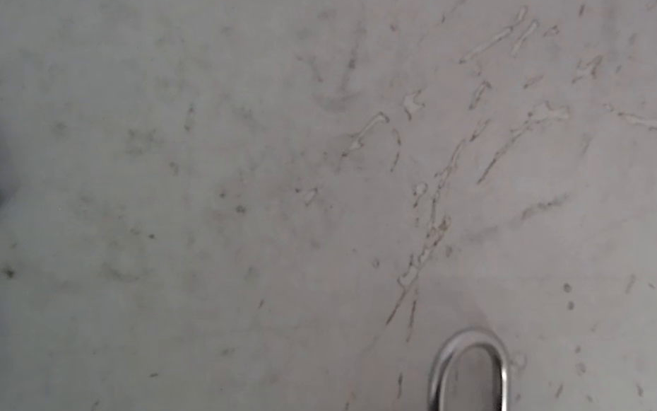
The point at (43, 394) is at a depth of 4.1 inches.
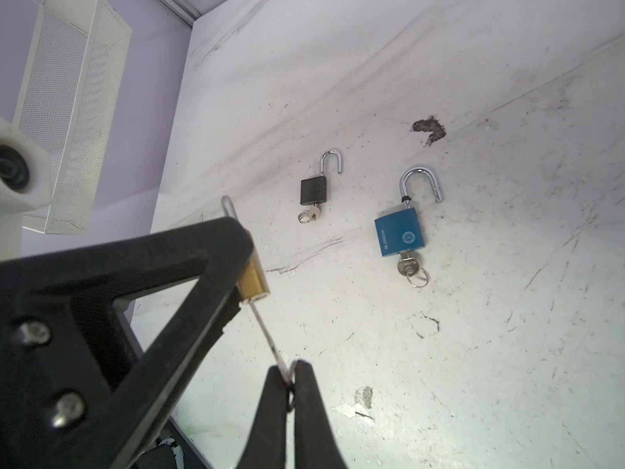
The point at (68, 134) is at a depth of 12.9 inches.
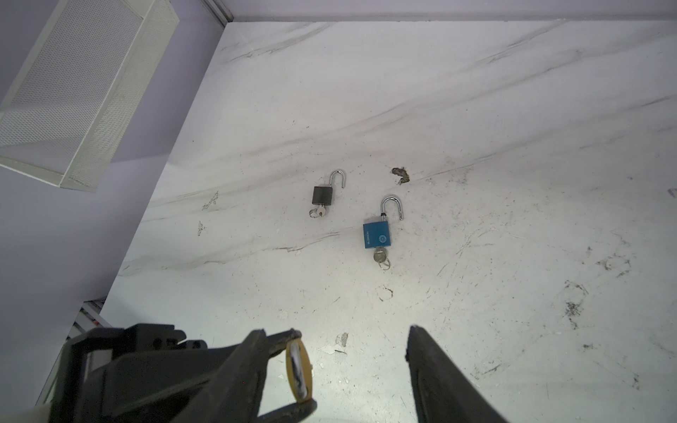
The point at (224, 139) is at a depth of 20.2 inches.
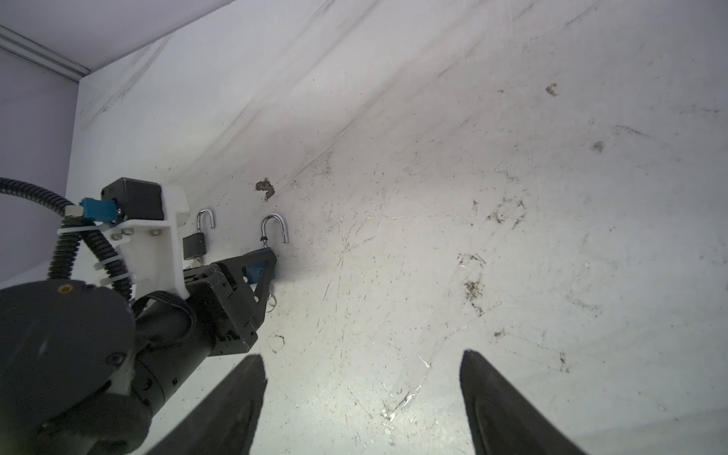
The point at (651, 163) is at a depth of 7.2 inches.
